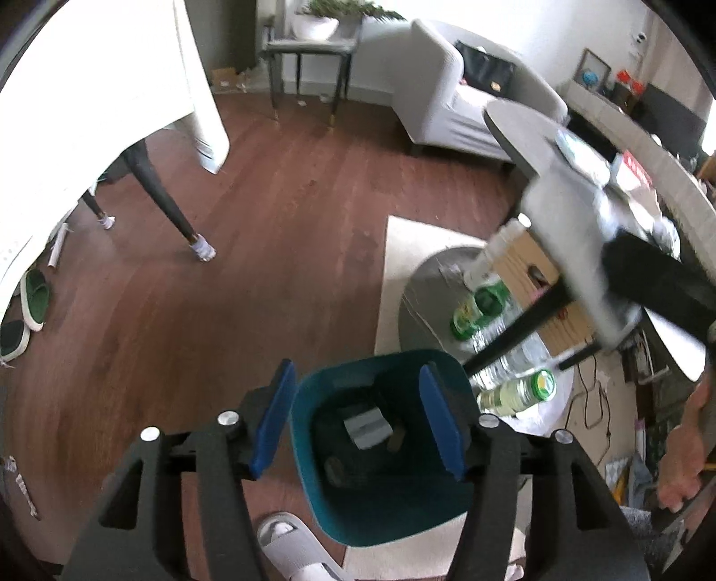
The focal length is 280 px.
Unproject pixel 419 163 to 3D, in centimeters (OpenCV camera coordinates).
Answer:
(27.4, -56.3, 105.5)

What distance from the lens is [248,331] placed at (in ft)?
1.960

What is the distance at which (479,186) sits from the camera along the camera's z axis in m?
1.046

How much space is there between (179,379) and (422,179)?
1.045 meters

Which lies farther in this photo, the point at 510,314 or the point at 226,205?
the point at 226,205

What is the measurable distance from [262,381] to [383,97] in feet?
5.413

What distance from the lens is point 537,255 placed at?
0.854 ft

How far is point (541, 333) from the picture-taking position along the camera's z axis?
11.13 inches

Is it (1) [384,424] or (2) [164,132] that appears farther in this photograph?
(2) [164,132]

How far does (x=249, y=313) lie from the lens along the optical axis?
621mm

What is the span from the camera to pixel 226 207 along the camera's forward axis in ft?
2.590

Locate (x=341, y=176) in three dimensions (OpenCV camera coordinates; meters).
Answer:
(-0.050, -0.431, 0.930)

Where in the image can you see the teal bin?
[381, 513]

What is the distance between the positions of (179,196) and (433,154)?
1087 mm

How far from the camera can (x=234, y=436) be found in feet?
0.222

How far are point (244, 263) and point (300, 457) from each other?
552 millimetres

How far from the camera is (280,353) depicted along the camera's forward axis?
1.917 feet

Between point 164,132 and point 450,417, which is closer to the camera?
point 450,417
